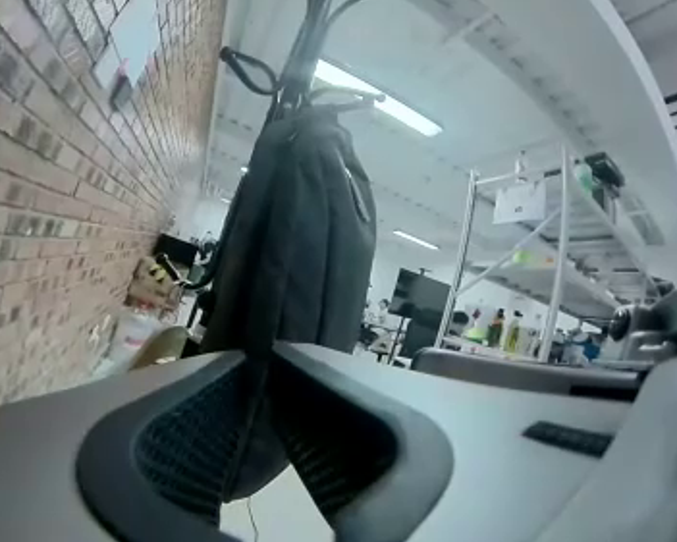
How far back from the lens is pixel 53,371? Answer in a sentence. Pixel 53,371 is at a depth of 32.0 inches.
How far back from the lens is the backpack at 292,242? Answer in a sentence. The backpack at 292,242 is at a depth of 9.7 inches.
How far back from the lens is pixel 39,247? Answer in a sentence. Pixel 39,247 is at a depth of 18.7 inches.
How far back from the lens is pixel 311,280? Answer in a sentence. Pixel 311,280 is at a depth of 10.6 inches.
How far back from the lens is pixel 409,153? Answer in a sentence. Pixel 409,153 is at a depth of 132.4 inches.
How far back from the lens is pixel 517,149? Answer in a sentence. Pixel 517,149 is at a depth of 105.4 inches.
